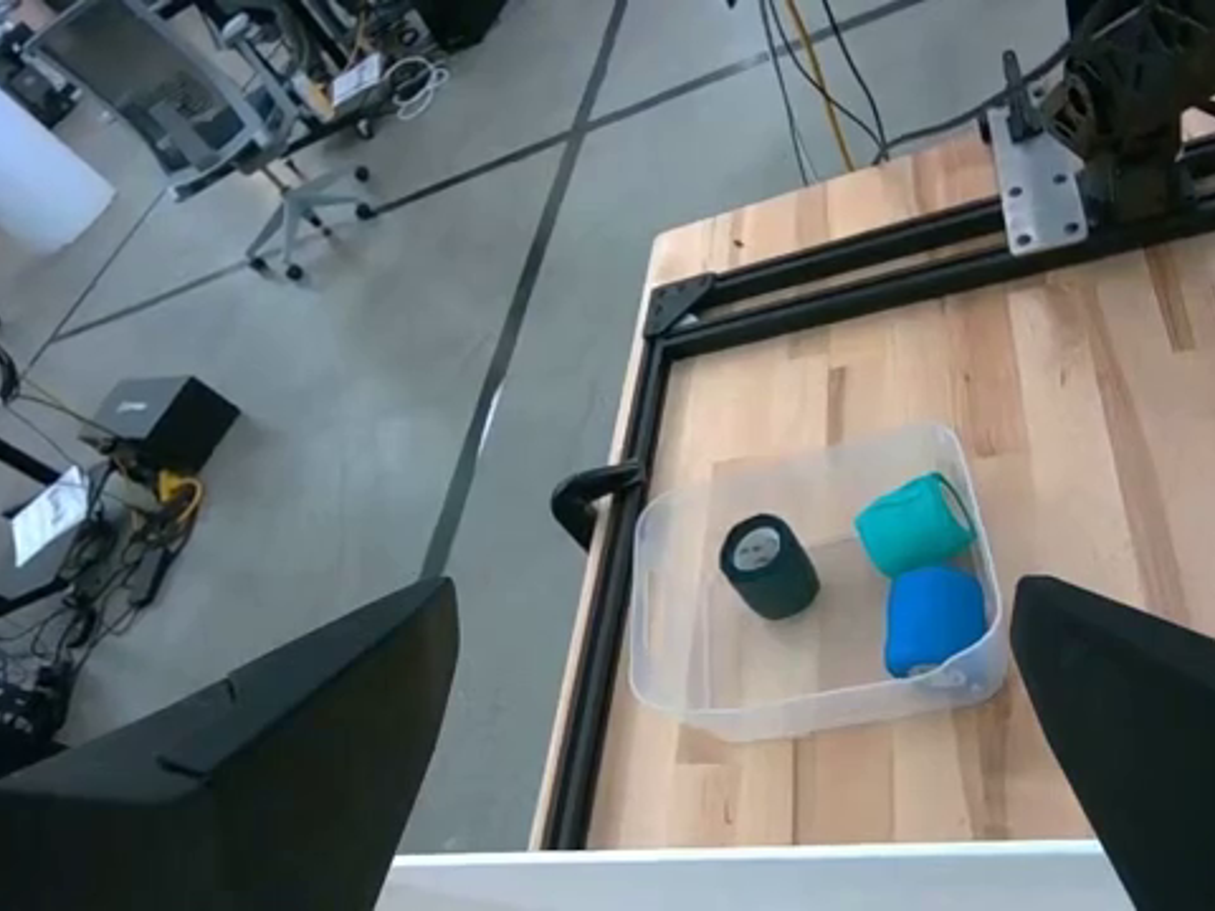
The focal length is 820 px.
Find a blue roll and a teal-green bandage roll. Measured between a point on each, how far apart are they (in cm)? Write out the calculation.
Blue roll: at (937, 595), depth: about 43.1 cm
Teal-green bandage roll: at (915, 530), depth: about 45.3 cm
Offset in the image plane: about 3.3 cm
Depth offset = 45.3 - 43.1 = 2.2 cm
Straight-line distance = sqrt(offset in the image plane^2 + depth offset^2) = sqrt(3.3^2 + 2.2^2) = 4.0 cm
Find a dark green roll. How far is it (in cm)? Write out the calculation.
Pixel: (768, 568)
Opposite edges: (738, 523), (797, 612)
Apparent span = sqrt((797 - 738)^2 + (612 - 523)^2) = 107 px
Actual span: about 6.4 cm
Distance = focal length * actual span / apparent span = 820 * 6.4 / 107 = 49.0 cm
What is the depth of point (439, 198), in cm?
315.7
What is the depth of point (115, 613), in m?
2.561
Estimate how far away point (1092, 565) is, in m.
0.444
